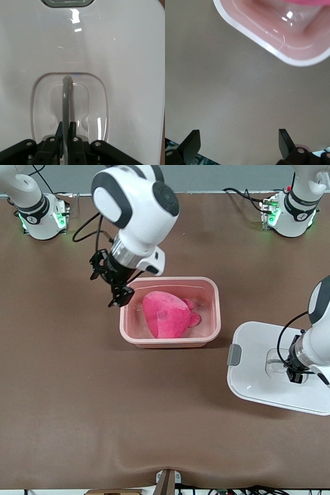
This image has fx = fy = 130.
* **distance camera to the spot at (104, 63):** 0.153 metres.
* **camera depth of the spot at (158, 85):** 0.154 metres.
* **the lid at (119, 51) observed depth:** 0.151 metres.
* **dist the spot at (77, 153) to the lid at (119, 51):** 0.112 metres.
